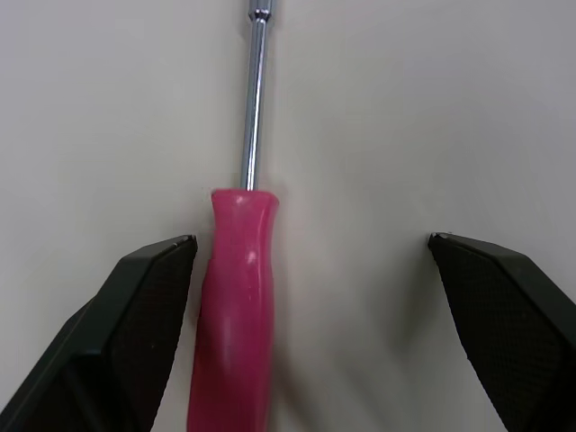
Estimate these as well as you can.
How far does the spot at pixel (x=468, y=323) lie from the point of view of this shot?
7.9cm.
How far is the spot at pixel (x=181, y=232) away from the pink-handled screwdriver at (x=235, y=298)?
2.8cm.
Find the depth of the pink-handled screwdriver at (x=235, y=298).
9.0cm.
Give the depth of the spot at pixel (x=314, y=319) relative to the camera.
9.9cm.
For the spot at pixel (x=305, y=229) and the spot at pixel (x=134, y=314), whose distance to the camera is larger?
The spot at pixel (x=305, y=229).
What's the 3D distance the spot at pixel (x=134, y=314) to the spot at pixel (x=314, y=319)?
5.1cm.
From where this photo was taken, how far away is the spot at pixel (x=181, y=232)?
10.4cm.
